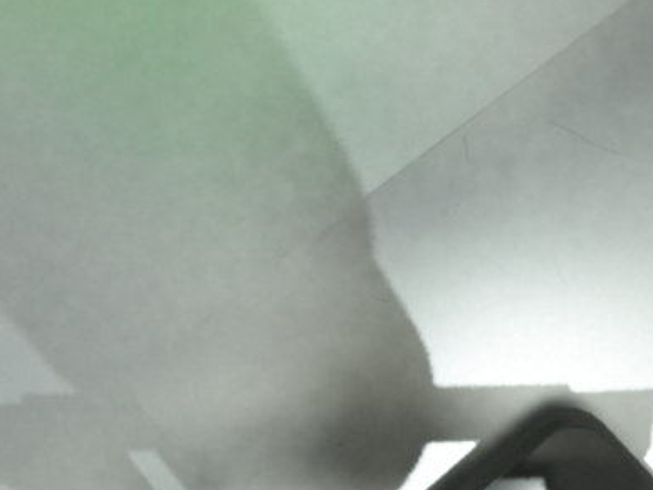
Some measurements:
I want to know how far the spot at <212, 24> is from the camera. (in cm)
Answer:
13.8 centimeters.
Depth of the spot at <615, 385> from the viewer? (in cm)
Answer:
13.8 centimeters.
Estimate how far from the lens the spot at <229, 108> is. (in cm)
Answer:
13.9 centimeters.
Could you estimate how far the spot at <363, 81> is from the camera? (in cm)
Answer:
13.6 centimeters.
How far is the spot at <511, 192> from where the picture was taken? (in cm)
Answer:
13.6 centimeters.
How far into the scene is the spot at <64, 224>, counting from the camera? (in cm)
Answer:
14.4 centimeters.
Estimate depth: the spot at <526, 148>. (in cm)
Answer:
13.5 centimeters.
